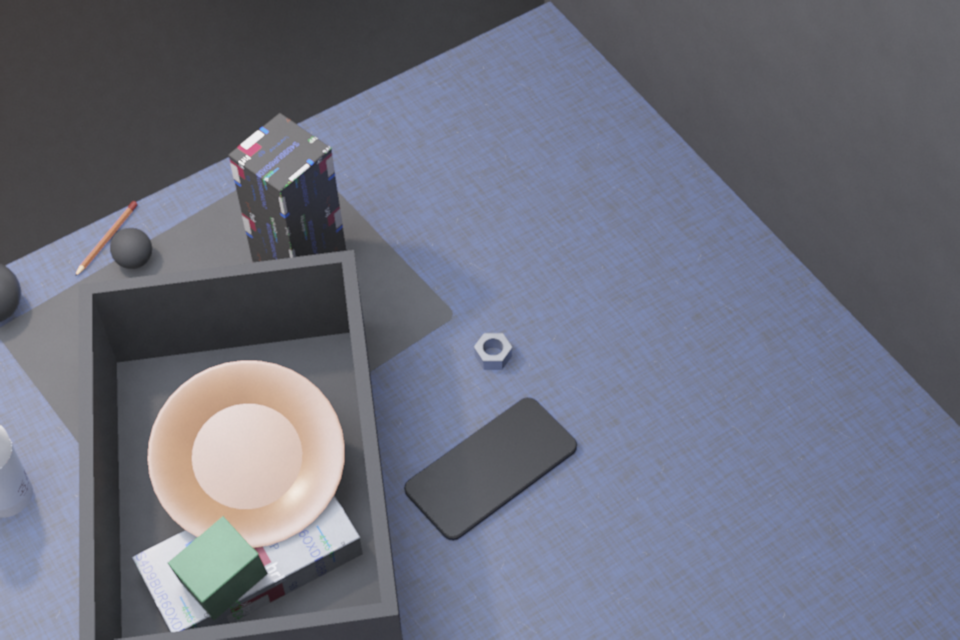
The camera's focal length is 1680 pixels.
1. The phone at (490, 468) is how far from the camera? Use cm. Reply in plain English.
About 158 centimeters from the camera.
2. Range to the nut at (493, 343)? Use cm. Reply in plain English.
The depth is 166 centimeters.
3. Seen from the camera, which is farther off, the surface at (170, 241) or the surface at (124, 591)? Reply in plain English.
Probably the surface at (170, 241).
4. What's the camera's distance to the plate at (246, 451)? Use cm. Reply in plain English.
Close to 154 centimeters.
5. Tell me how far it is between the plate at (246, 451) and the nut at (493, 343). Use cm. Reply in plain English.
approx 28 centimeters
